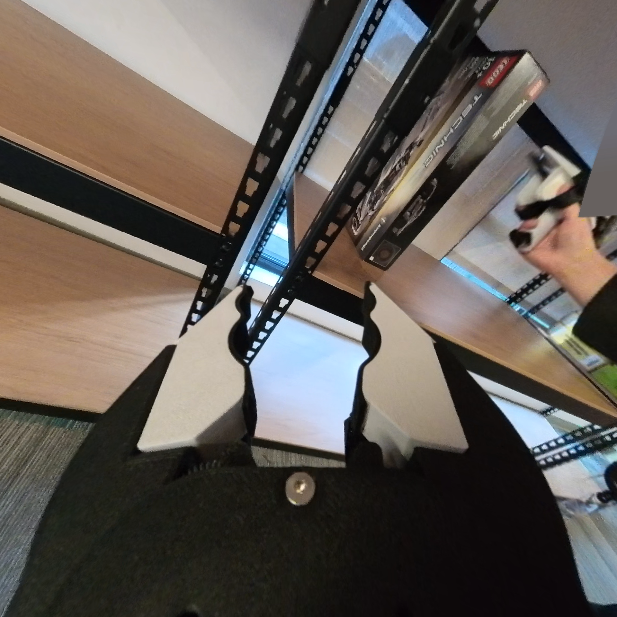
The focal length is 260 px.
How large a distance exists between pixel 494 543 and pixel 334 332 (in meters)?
1.313

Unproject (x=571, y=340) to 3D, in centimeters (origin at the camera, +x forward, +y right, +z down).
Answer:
(119.1, 121.2, 14.7)

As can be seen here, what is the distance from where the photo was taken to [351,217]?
26.46 inches

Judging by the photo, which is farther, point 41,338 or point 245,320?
point 41,338

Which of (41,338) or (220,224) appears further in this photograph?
(41,338)

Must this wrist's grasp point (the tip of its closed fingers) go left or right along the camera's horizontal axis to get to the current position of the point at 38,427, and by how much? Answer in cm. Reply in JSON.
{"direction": "left", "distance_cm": 63.6}

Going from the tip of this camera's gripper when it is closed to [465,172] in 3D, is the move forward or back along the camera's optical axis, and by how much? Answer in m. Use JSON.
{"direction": "forward", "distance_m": 0.309}

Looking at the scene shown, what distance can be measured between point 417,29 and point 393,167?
0.437 meters

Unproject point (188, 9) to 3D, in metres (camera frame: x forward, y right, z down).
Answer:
(0.623, -0.289, -0.719)

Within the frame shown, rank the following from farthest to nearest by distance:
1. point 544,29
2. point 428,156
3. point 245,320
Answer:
point 544,29 → point 428,156 → point 245,320

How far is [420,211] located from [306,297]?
29.3 centimetres

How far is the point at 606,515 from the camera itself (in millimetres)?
1667

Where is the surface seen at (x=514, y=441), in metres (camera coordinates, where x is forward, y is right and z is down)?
(0.062, 0.049, 0.032)

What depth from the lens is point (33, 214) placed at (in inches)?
35.48

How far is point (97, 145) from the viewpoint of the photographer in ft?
1.096

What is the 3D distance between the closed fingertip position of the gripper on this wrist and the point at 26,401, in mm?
777

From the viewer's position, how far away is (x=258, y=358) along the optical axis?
3.216 ft

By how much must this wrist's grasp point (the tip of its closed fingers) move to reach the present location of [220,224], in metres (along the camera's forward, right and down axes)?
(0.201, -0.120, -0.100)

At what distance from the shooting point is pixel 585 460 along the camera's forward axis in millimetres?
2103

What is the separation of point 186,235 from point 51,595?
0.358 m

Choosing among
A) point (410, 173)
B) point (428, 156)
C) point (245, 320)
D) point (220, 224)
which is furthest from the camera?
point (410, 173)

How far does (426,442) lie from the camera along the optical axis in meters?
0.062

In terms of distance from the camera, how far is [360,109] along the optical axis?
0.771 metres

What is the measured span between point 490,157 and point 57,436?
149.2cm

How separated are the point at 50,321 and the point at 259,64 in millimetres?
884

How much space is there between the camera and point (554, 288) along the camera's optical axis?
49.07 inches

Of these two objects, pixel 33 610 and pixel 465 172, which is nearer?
pixel 33 610
